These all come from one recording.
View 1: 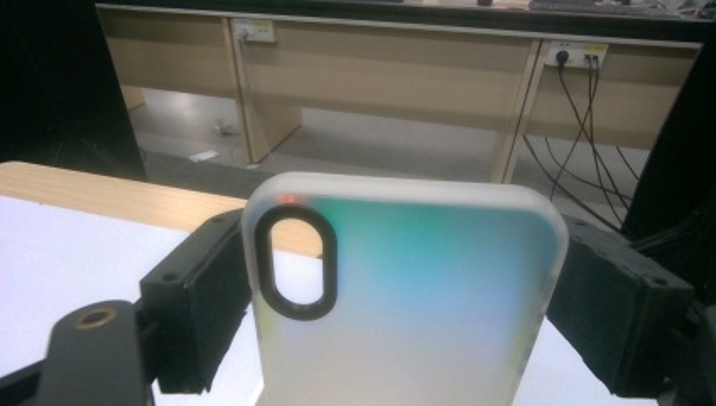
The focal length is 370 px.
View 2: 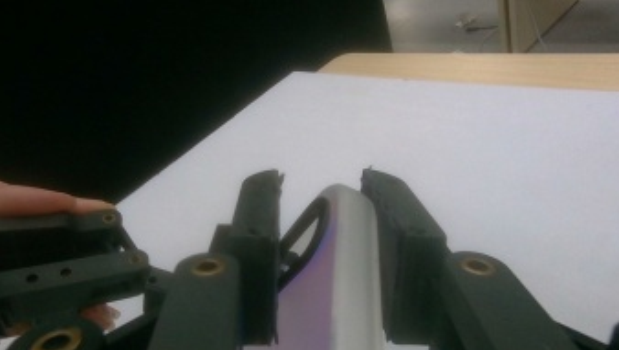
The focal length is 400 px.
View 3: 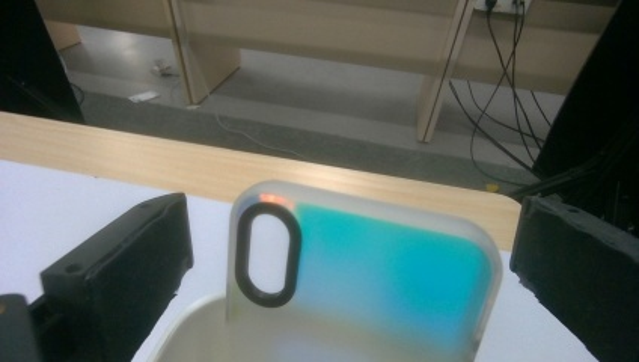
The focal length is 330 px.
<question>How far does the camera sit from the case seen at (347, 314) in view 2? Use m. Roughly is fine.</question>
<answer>I'd estimate 0.07 meters.</answer>
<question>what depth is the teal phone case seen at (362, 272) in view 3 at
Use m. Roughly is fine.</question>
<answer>Somewhere near 0.09 meters.</answer>
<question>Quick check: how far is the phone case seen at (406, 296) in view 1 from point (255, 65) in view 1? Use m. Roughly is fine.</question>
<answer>That's roughly 1.67 meters.</answer>
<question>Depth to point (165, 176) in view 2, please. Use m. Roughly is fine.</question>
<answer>Depth: 0.47 meters.</answer>
